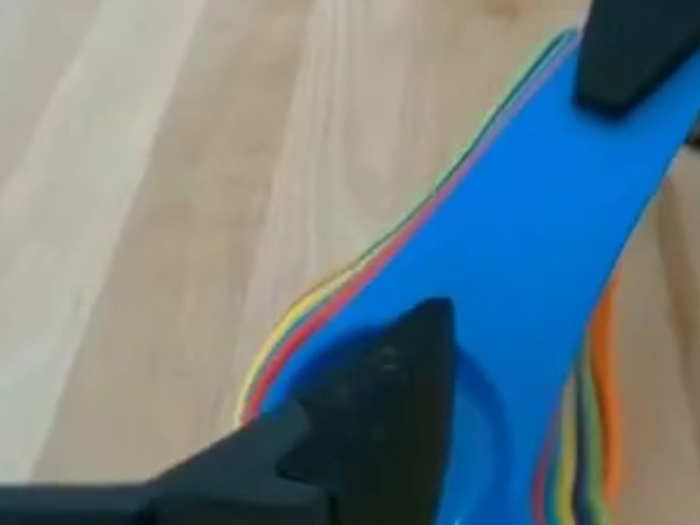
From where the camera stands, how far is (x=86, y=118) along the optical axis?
1.053ft

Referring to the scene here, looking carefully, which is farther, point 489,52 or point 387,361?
point 489,52

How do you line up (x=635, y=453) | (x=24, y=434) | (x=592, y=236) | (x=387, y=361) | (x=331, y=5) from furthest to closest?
1. (x=331, y=5)
2. (x=24, y=434)
3. (x=635, y=453)
4. (x=592, y=236)
5. (x=387, y=361)

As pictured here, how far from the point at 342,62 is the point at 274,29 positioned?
0.039 meters

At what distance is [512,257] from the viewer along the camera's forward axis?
0.138m

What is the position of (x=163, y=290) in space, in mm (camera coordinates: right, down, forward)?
(-58, 9, 267)

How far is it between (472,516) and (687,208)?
0.178m

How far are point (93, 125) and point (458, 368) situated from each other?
0.748ft

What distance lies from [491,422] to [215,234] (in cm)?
16.7

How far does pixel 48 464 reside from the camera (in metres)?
0.235

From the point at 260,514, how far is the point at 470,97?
10.82 inches

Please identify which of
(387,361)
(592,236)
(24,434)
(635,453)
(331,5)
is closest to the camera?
(387,361)

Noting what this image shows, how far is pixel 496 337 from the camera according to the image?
134 millimetres

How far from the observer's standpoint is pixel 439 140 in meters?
0.295

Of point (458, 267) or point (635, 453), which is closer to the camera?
point (458, 267)

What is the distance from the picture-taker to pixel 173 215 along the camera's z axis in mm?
286

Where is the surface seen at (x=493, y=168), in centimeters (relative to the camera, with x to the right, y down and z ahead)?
(2.7, -1.8, 14.4)

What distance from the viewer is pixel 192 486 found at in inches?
2.48

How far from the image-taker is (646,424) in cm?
21.6

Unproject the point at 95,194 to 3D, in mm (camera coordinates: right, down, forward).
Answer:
(-88, -25, 296)

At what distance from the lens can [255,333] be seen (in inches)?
9.95

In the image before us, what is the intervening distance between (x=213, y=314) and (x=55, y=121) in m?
0.118

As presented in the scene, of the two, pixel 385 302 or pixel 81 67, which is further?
pixel 81 67
